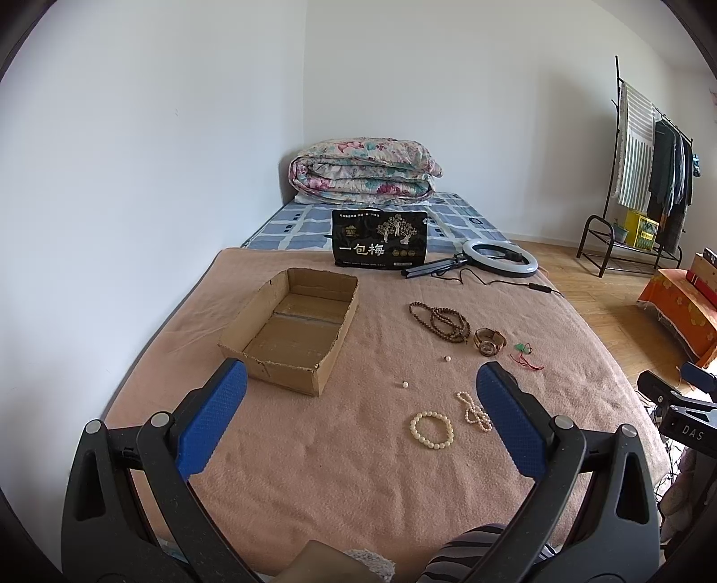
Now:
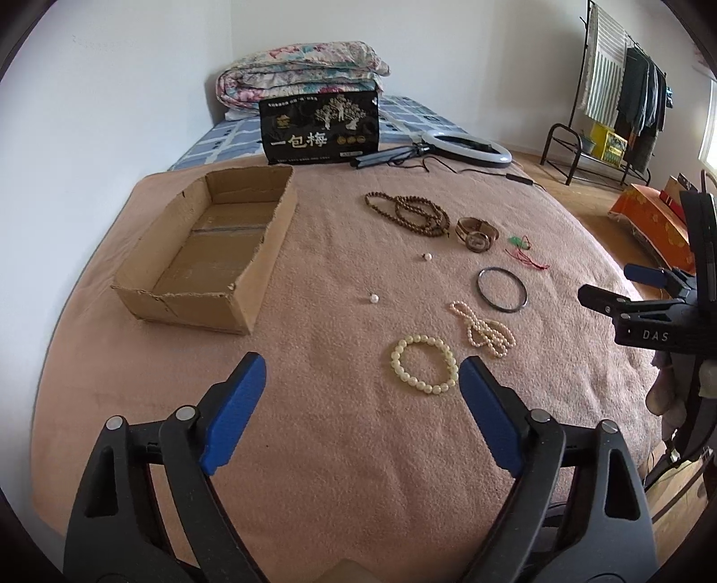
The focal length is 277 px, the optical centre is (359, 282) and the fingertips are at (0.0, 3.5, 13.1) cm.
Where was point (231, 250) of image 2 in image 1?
[307, 335]
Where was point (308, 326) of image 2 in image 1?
[359, 397]
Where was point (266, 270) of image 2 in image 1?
[335, 356]
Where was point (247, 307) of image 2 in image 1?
[321, 380]
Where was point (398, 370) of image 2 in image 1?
[413, 431]
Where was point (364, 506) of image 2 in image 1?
[376, 510]
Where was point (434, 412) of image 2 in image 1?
[433, 460]
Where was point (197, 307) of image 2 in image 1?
[289, 374]
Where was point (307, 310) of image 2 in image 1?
[359, 387]
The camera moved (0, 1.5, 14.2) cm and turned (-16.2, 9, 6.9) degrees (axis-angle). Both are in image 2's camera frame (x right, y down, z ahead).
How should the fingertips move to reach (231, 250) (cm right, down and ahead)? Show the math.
In image 1: (307, 335)
Lens distortion: too large to triangulate
Depth ≈ 32.9 cm
Right of the camera ≈ -16.5 cm
Down from the camera ≈ -4.2 cm
From the fingertips = (right, down, depth) - fingertips = (-16.5, -4.2, 32.9) - (0.0, 3.5, 13.1) = (-16.5, -7.7, 19.8) cm
If I closed now, would that point be between the fingertips? no
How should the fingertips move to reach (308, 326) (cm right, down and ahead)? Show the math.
In image 1: (359, 397)
Lens distortion: too large to triangulate
Depth ≈ 26.2 cm
Right of the camera ≈ -5.0 cm
Down from the camera ≈ 4.2 cm
From the fingertips = (right, down, depth) - fingertips = (-5.0, 4.2, 26.2) - (0.0, 3.5, 13.1) = (-5.0, 0.7, 13.1) cm
If I closed now, would that point be between the fingertips? no
